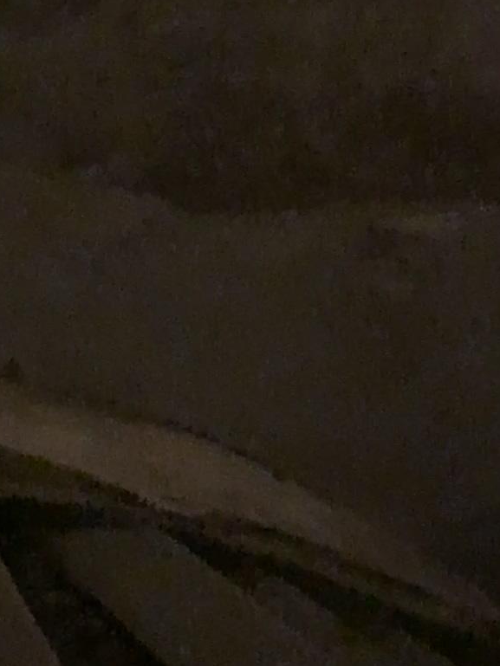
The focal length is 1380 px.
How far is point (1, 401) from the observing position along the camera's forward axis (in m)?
3.72

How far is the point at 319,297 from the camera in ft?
12.1

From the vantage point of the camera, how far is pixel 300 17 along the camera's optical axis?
11.3 ft

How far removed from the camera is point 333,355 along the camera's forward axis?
12.2ft

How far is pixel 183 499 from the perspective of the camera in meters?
3.56

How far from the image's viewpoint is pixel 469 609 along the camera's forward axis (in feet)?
12.2

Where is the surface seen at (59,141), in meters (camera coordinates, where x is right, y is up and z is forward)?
(-0.49, 0.49, 3.55)

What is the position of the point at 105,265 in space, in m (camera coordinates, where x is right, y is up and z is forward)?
(-0.38, 0.18, 3.66)

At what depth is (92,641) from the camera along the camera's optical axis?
8.73 ft

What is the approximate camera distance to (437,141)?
3.54 metres

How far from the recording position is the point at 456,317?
3.70 m
